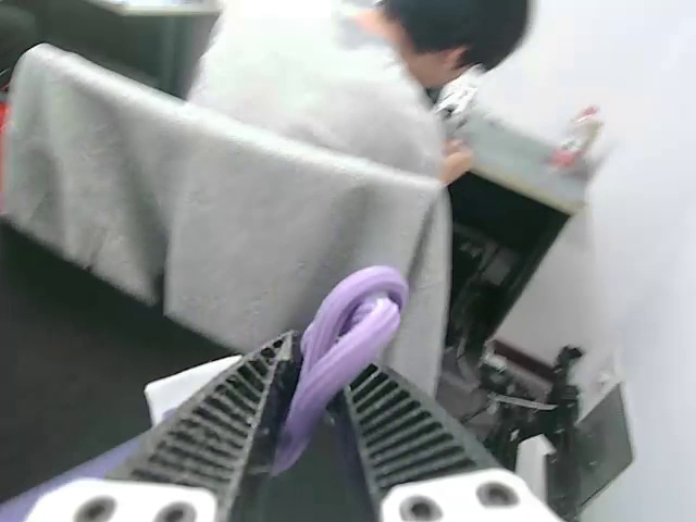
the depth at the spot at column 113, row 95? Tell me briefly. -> 50.7 cm.
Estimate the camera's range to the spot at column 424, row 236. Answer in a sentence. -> I'd estimate 56.7 cm.
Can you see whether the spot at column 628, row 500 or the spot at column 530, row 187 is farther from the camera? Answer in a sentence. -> I'd go with the spot at column 530, row 187.
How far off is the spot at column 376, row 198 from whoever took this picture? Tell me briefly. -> 55.0 cm from the camera.
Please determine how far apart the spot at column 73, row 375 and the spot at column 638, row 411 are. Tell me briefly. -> Straight line: 121.3 cm.
